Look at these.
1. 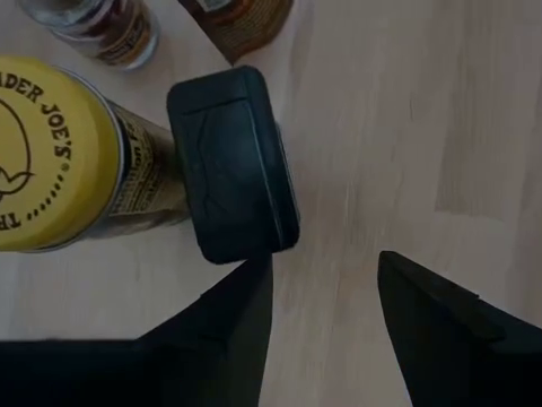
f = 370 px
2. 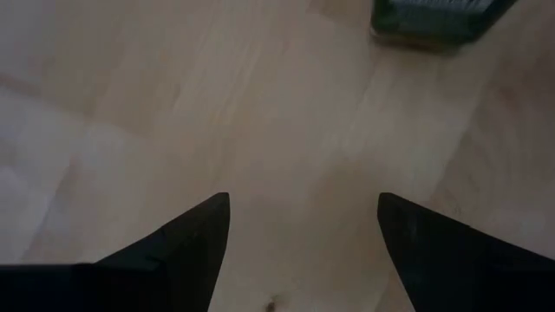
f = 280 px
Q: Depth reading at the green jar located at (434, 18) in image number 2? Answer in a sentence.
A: The depth is 4.1 in.
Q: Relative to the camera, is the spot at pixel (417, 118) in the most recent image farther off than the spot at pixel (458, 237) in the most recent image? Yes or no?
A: yes
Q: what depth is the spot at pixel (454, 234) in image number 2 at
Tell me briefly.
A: 2.8 in.
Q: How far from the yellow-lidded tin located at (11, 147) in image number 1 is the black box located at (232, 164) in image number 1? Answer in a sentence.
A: I'd say 2.2 in.
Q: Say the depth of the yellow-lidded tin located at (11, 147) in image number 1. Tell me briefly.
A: 3.5 in or so.
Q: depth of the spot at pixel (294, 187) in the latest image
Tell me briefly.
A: Depth: 4.8 in.
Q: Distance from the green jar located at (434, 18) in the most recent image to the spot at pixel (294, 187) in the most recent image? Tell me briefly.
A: Somewhere around 3.3 in.
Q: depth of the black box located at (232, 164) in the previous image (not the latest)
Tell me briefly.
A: 4.4 in, roughly.
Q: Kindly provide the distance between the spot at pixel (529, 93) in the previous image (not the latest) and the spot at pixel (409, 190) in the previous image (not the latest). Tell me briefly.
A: Somewhere around 3.2 in.
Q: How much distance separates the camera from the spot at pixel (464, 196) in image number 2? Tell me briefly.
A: Approximately 4.2 in.
